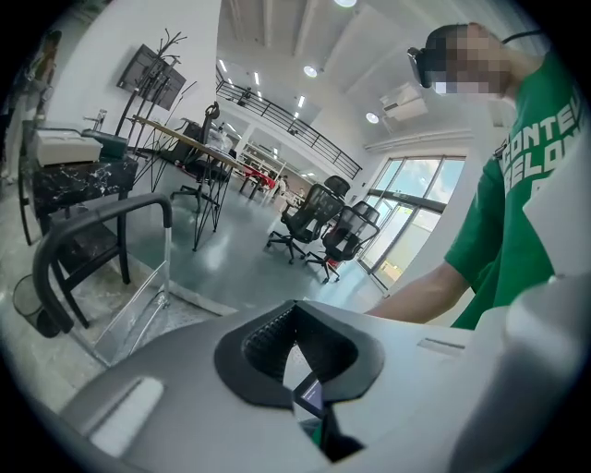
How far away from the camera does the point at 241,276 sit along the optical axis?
3.518 ft

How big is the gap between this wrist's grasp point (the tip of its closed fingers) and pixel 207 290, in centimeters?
92.9

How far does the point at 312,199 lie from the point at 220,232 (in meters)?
1.104

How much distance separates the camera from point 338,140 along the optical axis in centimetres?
566.8

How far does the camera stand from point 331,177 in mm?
1493

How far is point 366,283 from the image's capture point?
114.73 inches

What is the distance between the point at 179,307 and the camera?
0.648 meters

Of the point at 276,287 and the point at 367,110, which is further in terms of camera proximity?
the point at 367,110

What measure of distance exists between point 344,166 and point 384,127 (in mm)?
2673

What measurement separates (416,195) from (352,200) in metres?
2.768

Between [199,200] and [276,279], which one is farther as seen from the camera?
[199,200]

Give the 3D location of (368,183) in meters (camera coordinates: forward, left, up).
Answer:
(5.412, -3.173, 2.113)

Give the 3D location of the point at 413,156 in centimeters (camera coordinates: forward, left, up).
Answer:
(390.8, -442.0, 284.4)

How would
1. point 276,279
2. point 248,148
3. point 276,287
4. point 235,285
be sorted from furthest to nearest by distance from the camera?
point 248,148, point 276,279, point 276,287, point 235,285

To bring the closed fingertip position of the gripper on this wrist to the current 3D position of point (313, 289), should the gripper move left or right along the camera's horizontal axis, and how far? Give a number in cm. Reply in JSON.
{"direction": "right", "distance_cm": 20.4}

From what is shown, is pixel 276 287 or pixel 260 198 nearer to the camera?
pixel 276 287

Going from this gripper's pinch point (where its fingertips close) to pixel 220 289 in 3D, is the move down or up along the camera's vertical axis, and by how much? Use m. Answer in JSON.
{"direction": "down", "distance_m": 0.335}

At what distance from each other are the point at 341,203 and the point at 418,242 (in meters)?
2.967

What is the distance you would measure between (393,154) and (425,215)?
3.335 meters

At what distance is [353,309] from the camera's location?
1570 millimetres

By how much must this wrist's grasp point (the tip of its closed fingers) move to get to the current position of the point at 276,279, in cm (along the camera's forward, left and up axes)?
(121.0, 18.7, -40.6)

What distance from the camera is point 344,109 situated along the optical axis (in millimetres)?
4835

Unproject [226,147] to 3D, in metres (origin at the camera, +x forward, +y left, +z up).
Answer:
(2.622, 1.500, 1.879)

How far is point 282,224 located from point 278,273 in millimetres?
1899

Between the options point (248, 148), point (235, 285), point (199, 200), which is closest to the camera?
point (235, 285)

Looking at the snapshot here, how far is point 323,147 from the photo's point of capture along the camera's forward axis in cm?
570.1

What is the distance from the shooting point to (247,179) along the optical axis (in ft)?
11.812
